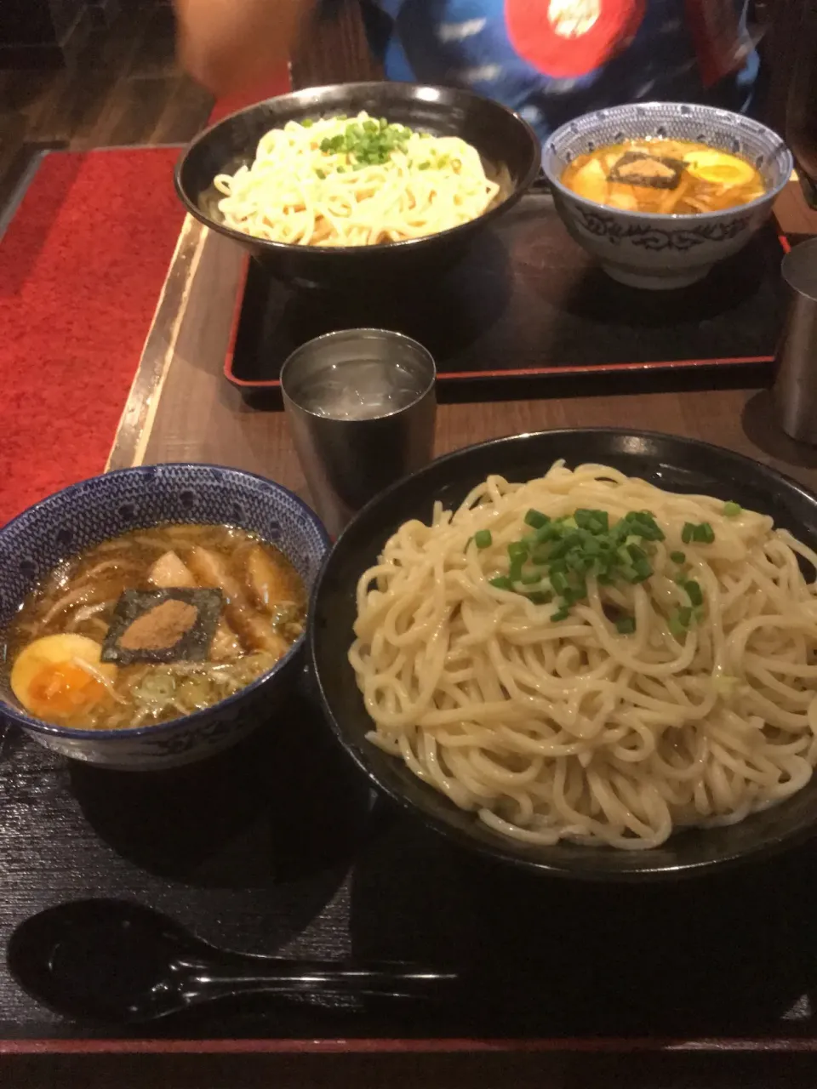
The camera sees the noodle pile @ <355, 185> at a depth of 83.3 centimetres.
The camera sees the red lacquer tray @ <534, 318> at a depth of 78.0 centimetres.
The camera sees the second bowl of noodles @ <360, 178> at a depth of 83.3 centimetres.
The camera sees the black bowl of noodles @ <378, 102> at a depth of 89.0 centimetres.
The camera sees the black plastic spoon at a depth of 52.9 centimetres.
